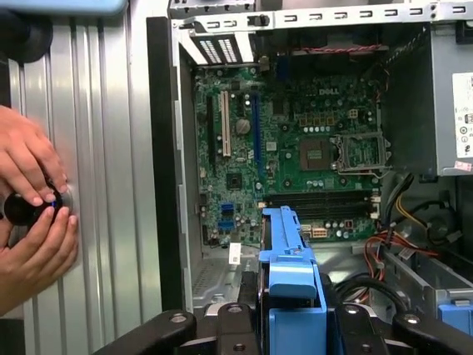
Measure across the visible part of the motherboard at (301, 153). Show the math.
Real size ≈ 24.7 cm
Edges: (198, 157), (386, 151)
Apparent size = √((386 - 198)² + (157 - 151)²) = 188 px
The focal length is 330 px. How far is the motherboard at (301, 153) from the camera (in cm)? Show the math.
Depth = focal length × real size / apparent size = 330 × 24.7 / 188 = 43.4 cm
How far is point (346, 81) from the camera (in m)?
0.442
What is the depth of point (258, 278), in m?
0.137
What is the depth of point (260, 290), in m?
0.127
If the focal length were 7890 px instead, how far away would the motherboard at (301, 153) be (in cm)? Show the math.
Depth = focal length × real size / apparent size = 7890 × 24.7 / 188 = 1036.6 cm
